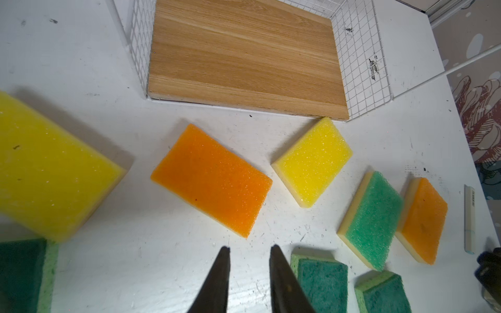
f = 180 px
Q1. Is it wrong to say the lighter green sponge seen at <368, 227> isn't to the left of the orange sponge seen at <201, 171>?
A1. no

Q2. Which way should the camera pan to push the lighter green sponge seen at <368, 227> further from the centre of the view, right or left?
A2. left

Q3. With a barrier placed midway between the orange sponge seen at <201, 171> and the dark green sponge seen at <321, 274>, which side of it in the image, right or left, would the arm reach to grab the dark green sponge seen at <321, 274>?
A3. right

